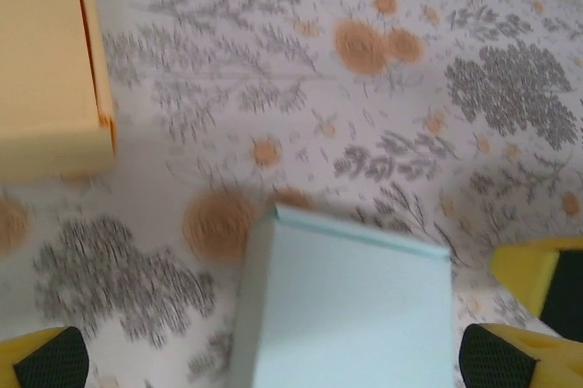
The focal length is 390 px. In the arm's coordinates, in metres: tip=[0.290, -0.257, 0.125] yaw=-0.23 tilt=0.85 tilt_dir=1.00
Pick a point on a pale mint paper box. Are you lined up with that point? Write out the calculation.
Pale mint paper box: at (344, 355)
Spot straight below the gripper: (193, 340)
Error right in the picture ≈ 0.059 m
Error up in the picture ≈ -0.007 m
Picture right, in the arm's axes = (cos(yaw), sin(yaw)) = (cos(-0.23), sin(-0.23)) = (0.974, -0.228)
Picture up, in the arm's axes = (-sin(yaw), cos(yaw)) = (0.228, 0.974)
Move = error right * picture right + error up * picture up = 0.059 * (0.974, -0.228) + (-0.007) * (0.228, 0.974) = (0.056, -0.020) m
Target = tip + move = (0.290, -0.257) + (0.056, -0.020) = (0.346, -0.277) m
Distance to move = sqrt(0.056^2 + (-0.020)^2) = 0.059 m
Lined up (within 0.02 m)? 0.059 >= 0.02, so no
